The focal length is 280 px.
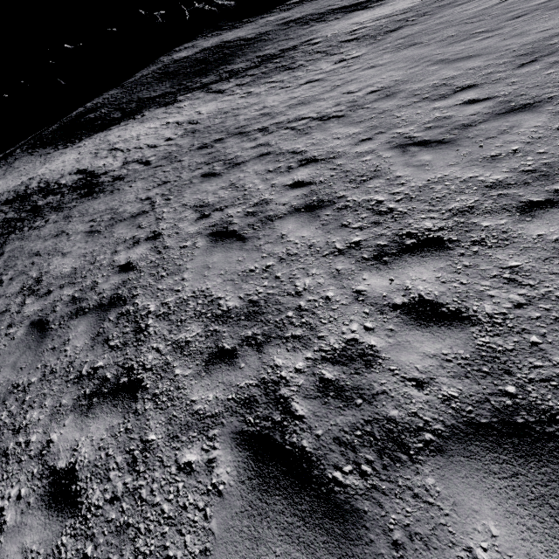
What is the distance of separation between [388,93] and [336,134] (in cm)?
270

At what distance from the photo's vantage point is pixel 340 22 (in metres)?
28.3

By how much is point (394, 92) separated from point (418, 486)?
9813mm

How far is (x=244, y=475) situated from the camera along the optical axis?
7.70 ft

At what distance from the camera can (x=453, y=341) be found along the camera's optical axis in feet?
8.21

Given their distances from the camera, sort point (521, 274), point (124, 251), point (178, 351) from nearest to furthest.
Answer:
point (521, 274) → point (178, 351) → point (124, 251)

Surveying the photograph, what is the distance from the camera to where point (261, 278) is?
411cm

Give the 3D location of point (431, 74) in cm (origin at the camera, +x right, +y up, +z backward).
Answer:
(452, 608, -830)

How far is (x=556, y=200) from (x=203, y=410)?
4.62m

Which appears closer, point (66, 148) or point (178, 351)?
point (178, 351)

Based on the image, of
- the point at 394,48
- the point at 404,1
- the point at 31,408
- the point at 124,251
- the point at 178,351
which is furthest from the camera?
the point at 404,1

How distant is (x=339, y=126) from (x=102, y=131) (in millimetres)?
29158

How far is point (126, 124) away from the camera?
25.5m

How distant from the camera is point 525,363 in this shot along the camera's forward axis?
219cm

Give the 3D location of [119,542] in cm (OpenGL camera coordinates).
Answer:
(-134, -219, -233)

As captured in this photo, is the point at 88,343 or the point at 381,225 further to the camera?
the point at 88,343

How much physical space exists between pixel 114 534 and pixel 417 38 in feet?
62.1

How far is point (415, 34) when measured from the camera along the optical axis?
1405 centimetres

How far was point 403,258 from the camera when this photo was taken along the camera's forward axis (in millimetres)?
3404

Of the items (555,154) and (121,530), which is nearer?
(121,530)

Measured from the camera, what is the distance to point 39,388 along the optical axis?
4.17 metres

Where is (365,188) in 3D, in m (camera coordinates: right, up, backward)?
(1.51, 1.61, -4.92)

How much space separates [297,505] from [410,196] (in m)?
4.07
